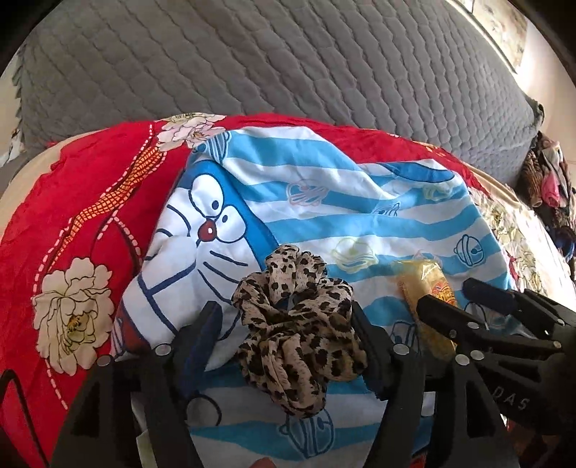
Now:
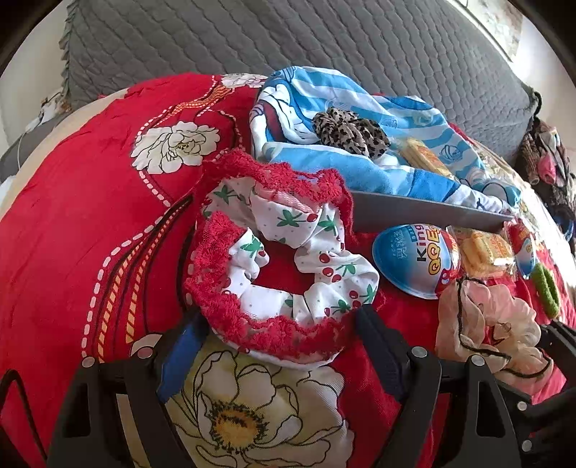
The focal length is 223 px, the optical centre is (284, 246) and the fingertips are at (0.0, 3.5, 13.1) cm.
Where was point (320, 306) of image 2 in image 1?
out of view
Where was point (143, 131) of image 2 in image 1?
[38, 284]
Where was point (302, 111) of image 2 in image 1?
[249, 205]
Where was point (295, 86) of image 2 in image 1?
[230, 171]
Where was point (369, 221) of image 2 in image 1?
out of view
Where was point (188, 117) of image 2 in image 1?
[84, 246]
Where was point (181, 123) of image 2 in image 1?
[76, 263]
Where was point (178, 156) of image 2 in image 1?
[72, 346]
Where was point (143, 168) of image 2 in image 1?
[46, 358]
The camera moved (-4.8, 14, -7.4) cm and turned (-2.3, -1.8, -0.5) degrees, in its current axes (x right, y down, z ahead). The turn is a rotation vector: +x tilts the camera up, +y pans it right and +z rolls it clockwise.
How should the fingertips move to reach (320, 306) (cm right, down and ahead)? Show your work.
Match in image 1: out of view, so can't triangulate
Depth by eye ≈ 10.5 cm
Right of the camera = (x − centre x) × depth ÷ focal length = (320 − 284) × 10.5 ÷ 223 = 1.7 cm
Down from the camera = (y − centre y) × depth ÷ focal length = (306 − 246) × 10.5 ÷ 223 = 2.8 cm
Offset = (right, down, depth) − fingertips = (1.7, 2.8, 10.5) − (0.0, 3.5, 13.1) = (1.7, -0.7, -2.6) cm
Between the fingers? maybe
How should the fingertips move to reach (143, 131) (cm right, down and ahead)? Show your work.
Match in image 1: (38, 284)
Lens distortion: too large to triangulate
Depth by eye ≈ 17.1 cm
Right of the camera ≈ -14.4 cm
Down from the camera ≈ -11.7 cm
Offset = (right, down, depth) − fingertips = (-14.4, -11.7, 17.1) − (0.0, 3.5, 13.1) = (-14.4, -15.2, 4.0) cm
Between the fingers? no
